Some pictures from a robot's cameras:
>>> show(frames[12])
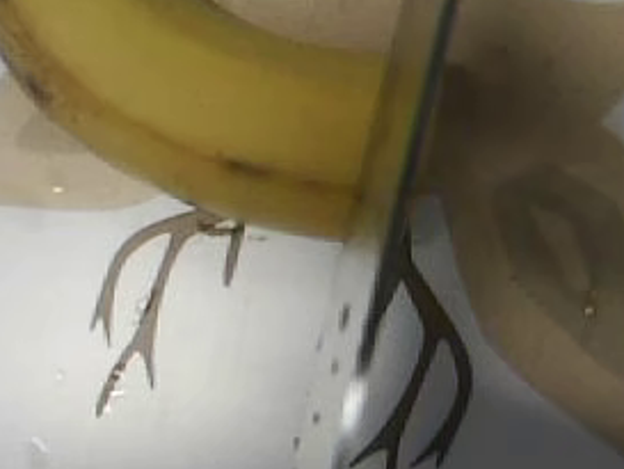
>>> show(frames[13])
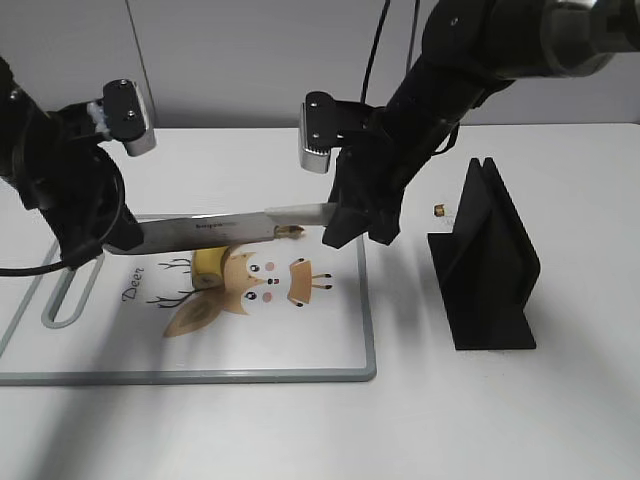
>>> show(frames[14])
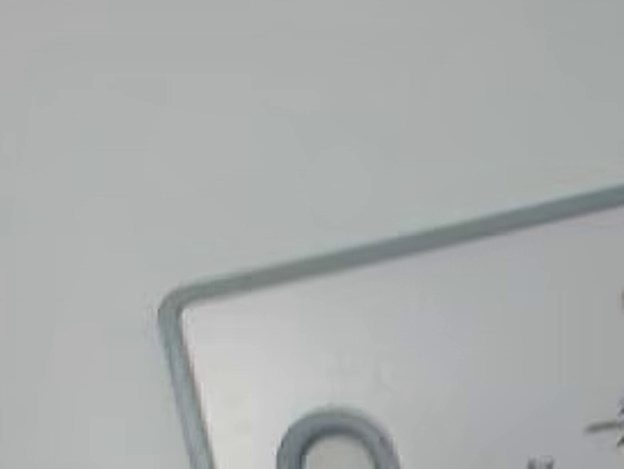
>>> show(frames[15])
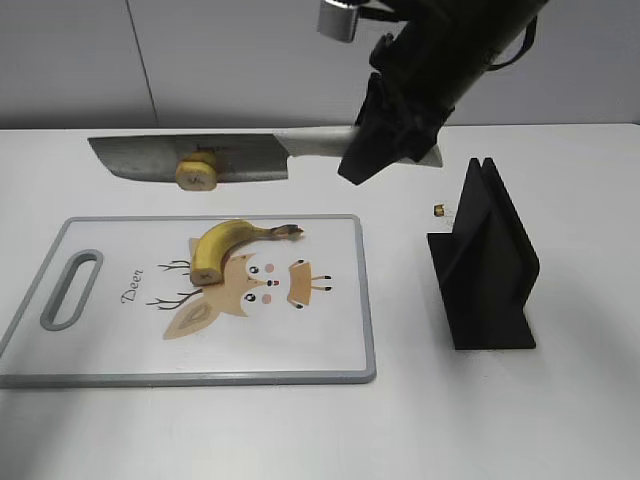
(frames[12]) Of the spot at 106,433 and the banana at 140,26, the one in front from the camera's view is the banana at 140,26.
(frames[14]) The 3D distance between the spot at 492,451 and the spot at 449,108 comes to 12.9 centimetres.
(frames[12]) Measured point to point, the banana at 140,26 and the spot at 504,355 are 8.5 centimetres apart.
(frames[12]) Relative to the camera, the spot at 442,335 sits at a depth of 20.0 centimetres.
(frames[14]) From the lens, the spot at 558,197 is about 40.9 centimetres away.
